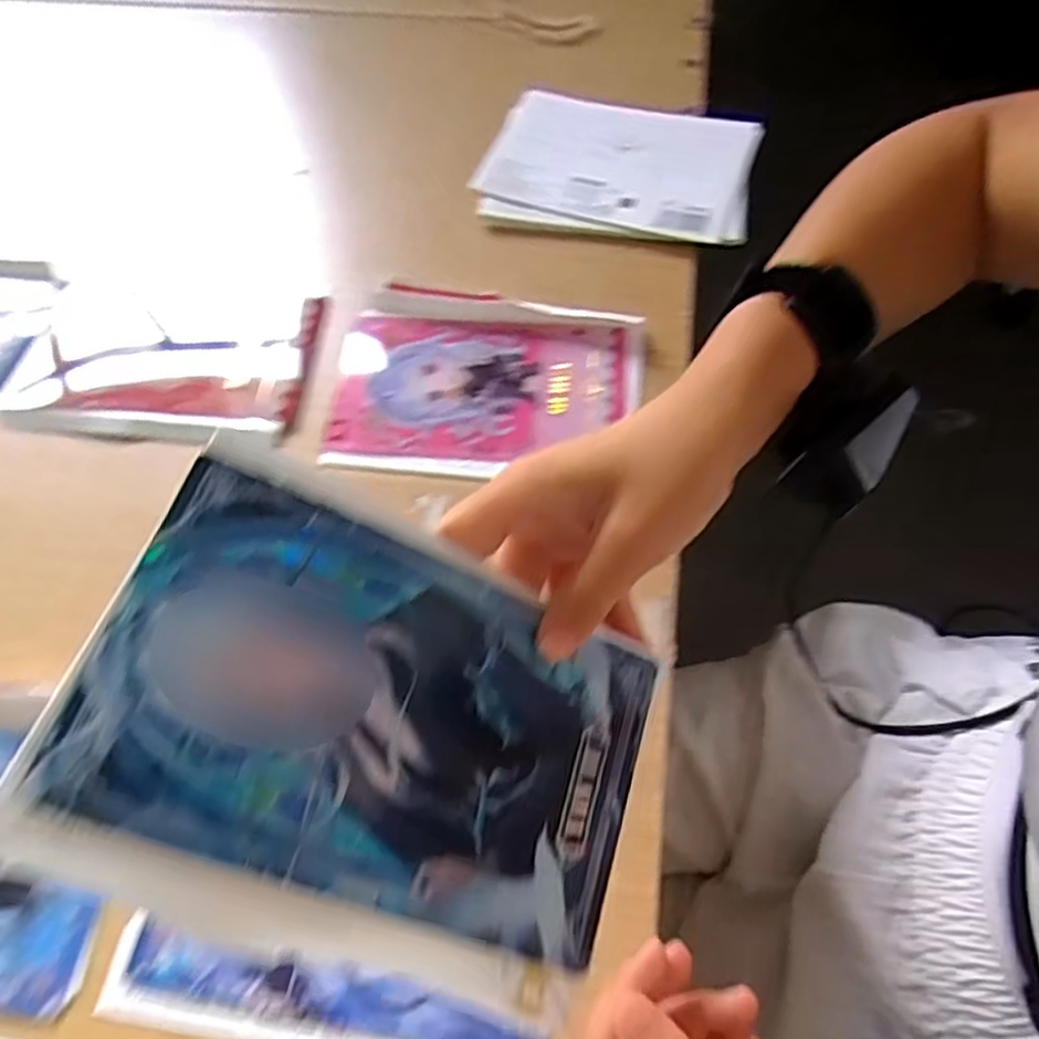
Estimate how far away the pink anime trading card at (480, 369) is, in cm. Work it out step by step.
Endpoints: (337, 369), (638, 404)
Physical span ≈ 18.0 cm
Span in the image = sqrt((638 - 337)^2 + (404 - 369)^2) = 303 px
Focal length ≈ 780 px
Depth = focal length * physical span / span in the image = 780 * 18.0 / 303 = 46.3 cm
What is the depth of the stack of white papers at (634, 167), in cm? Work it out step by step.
Endpoints: (485, 152), (749, 190)
Physical span ≈ 18.9 cm
Span in the image = sqrt((749 - 485)^2 + (190 - 152)^2) = 267 px
Depth = focal length * physical span / span in the image = 780 * 18.9 / 267 = 55.2 cm
